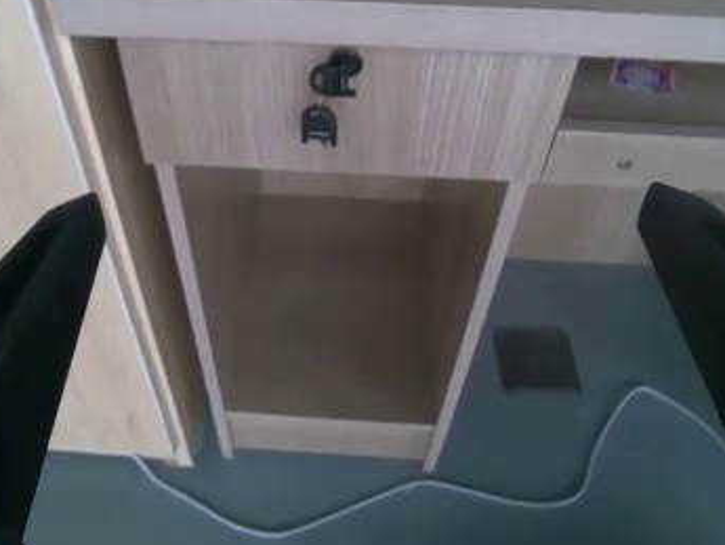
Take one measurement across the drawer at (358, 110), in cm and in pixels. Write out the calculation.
Actual span ≈ 28.4 cm
Edges: (133, 101), (557, 118)
Span in pixels = sqrt((557 - 133)^2 + (118 - 101)^2) = 424 px
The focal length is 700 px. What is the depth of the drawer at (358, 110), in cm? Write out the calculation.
Distance = focal length * actual span / span in pixels = 700 * 28.4 / 424 = 46.9 cm
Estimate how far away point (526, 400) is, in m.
0.98
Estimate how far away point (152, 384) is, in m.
0.72
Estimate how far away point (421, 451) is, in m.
0.89
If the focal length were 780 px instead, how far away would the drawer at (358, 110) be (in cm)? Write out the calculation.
Distance = focal length * actual span / span in pixels = 780 * 28.4 / 424 = 52.2 cm
